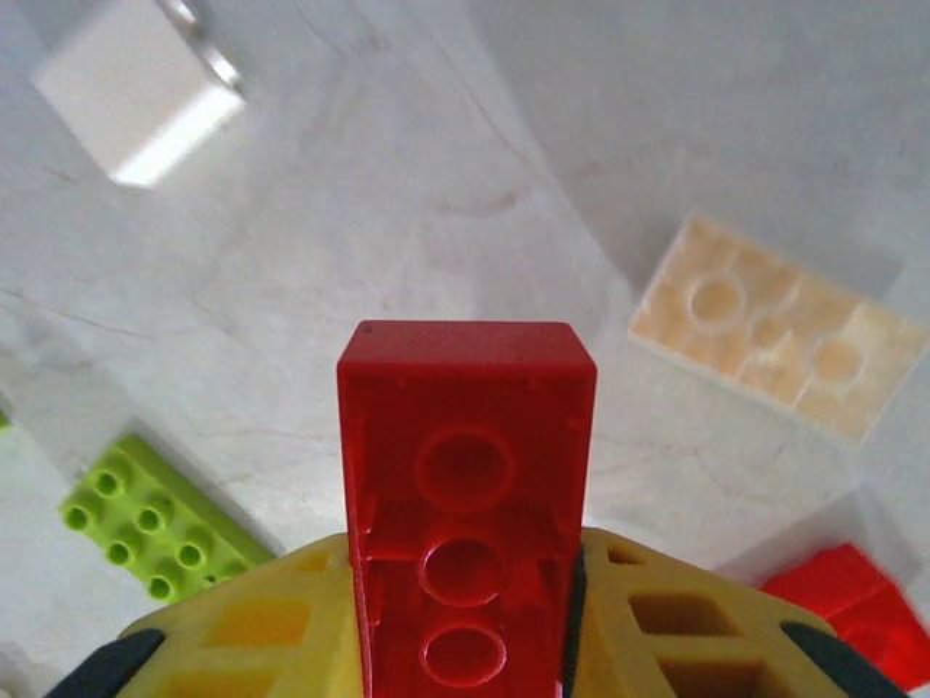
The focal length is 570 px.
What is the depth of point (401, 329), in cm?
8.2
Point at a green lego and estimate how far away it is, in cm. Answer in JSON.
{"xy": [156, 527], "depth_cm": 17.1}
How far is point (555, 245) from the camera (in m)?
0.156
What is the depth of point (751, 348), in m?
0.139
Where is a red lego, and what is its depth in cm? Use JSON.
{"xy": [467, 415], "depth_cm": 7.1}
